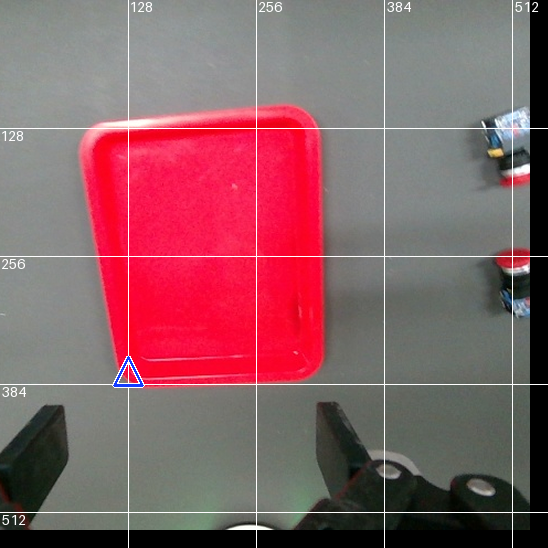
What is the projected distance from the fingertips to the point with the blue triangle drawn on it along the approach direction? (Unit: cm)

39.1 cm

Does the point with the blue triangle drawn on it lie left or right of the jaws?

left

